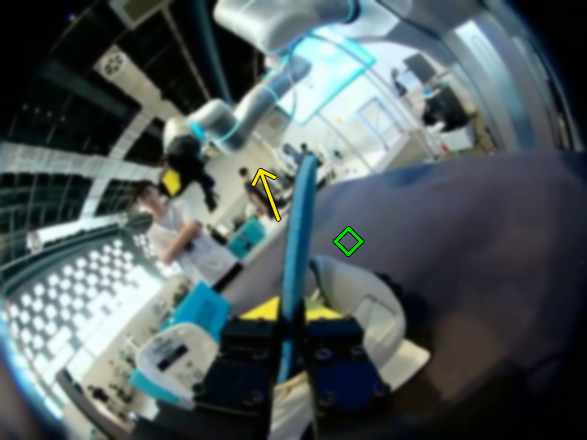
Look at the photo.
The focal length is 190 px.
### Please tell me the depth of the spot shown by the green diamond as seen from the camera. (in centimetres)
37 cm

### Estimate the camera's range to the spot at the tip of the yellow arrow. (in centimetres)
573 cm

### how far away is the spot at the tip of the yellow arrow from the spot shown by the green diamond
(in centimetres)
572 cm

